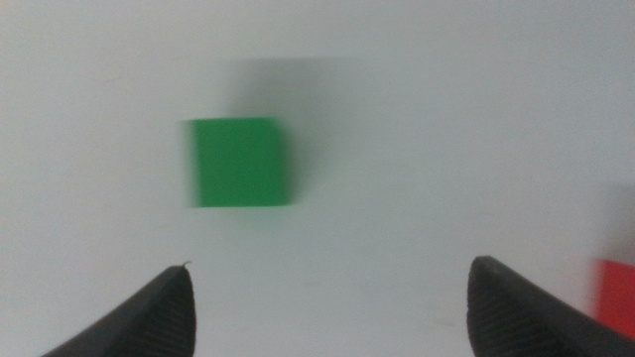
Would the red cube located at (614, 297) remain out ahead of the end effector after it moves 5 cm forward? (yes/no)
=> yes
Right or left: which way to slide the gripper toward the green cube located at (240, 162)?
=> left
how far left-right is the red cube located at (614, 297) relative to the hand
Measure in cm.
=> right 16.7 cm
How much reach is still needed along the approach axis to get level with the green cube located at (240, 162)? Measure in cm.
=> 12.8 cm
